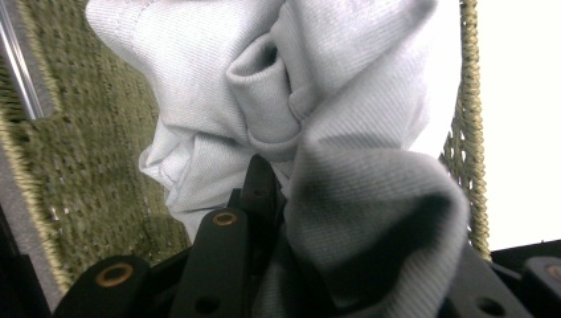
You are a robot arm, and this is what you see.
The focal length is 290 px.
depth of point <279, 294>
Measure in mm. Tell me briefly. From the lens, point <279, 294> is about 74 millimetres away.
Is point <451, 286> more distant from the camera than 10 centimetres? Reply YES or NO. NO
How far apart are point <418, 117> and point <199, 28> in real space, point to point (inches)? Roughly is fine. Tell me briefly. Point <199, 28> lies at a distance from point <418, 117> of about 3 inches.
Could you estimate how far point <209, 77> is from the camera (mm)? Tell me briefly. The distance from the camera to point <209, 77> is 99 millimetres.
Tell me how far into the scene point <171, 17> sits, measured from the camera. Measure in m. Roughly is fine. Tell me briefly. The estimated depth of point <171, 17> from the camera is 0.09 metres.
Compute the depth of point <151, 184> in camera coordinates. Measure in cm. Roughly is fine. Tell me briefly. In this image, the depth of point <151, 184> is roughly 27 centimetres.
